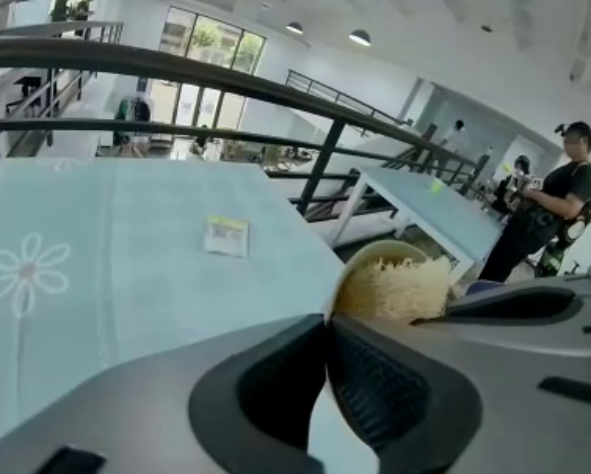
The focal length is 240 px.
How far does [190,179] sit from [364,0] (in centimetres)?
595.3

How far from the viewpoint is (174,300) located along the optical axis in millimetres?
343

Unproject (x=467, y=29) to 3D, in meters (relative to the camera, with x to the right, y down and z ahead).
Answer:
(3.277, -3.972, 2.762)

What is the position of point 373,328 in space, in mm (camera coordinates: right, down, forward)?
(30, 38, 90)

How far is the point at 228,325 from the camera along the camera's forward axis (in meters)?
0.346

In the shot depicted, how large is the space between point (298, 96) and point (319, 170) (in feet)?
1.486

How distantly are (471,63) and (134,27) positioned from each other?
7136 millimetres

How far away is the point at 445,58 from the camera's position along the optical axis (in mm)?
3356

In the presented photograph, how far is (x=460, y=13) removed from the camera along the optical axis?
2505 mm

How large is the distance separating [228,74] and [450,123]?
5.322m

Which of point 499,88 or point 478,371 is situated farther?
point 499,88

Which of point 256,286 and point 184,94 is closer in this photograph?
point 256,286

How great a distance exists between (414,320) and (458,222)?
1.299 meters

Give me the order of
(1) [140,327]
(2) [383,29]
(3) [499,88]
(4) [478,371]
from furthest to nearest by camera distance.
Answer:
(2) [383,29], (3) [499,88], (1) [140,327], (4) [478,371]

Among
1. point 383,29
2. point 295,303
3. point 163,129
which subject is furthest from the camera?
point 383,29

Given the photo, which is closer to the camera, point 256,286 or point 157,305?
point 157,305

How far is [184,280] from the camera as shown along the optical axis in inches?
14.72

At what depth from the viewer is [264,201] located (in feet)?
2.053

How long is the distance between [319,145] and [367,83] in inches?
201.94

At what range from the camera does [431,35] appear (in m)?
3.305

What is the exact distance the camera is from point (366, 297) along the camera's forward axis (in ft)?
0.449

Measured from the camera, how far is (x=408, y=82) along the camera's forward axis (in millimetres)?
4113

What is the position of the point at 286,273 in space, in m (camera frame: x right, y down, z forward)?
(-0.019, 0.071, 0.462)
